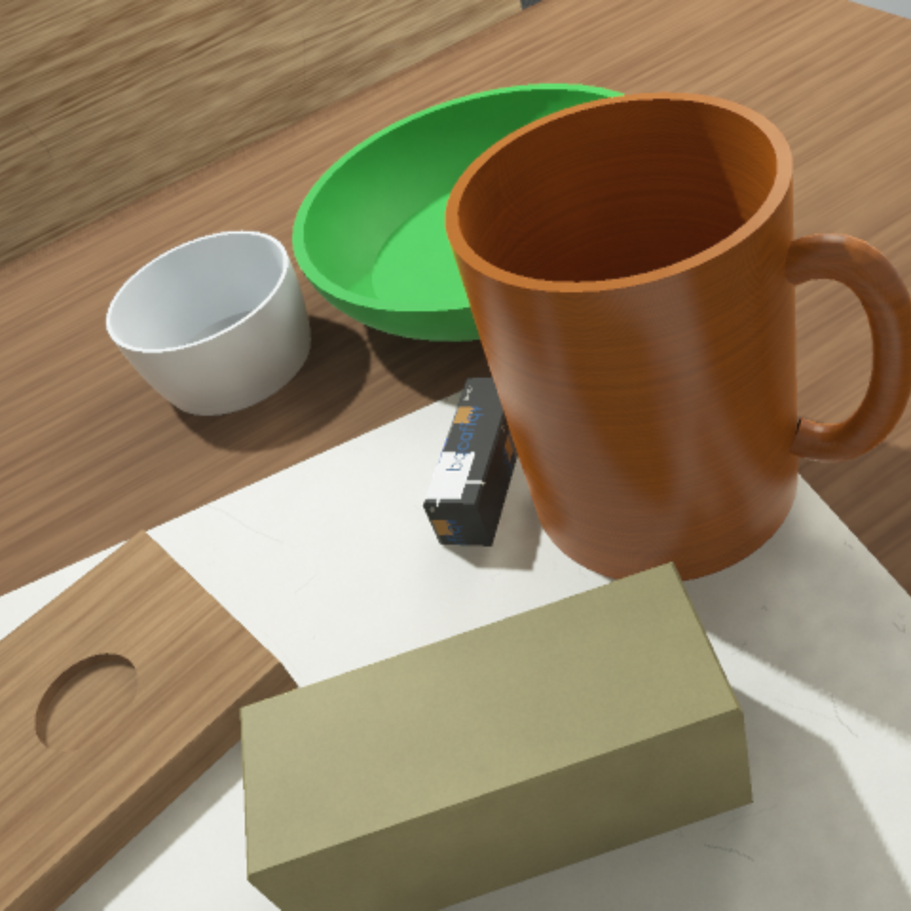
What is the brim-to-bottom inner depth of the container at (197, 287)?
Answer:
approx. 3.4 centimeters
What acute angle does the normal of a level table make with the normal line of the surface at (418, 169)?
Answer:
approx. 51°
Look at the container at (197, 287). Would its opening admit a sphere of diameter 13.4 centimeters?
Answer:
no
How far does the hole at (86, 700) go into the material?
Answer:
approx. 0.4 centimeters
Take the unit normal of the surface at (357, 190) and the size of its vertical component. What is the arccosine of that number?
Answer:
approx. 63°
